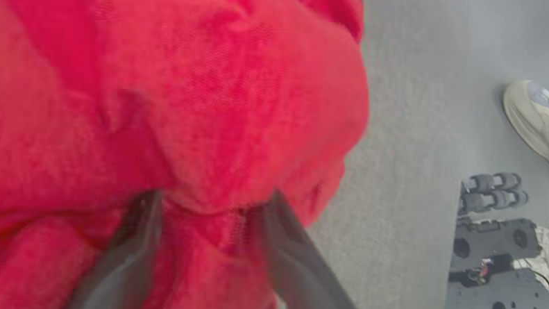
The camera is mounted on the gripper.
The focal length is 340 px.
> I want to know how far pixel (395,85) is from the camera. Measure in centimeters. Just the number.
17.1
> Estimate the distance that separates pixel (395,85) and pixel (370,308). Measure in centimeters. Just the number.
10.1
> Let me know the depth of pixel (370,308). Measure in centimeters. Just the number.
13.6
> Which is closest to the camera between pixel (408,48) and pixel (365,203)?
pixel (365,203)
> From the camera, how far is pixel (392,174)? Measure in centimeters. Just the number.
15.8
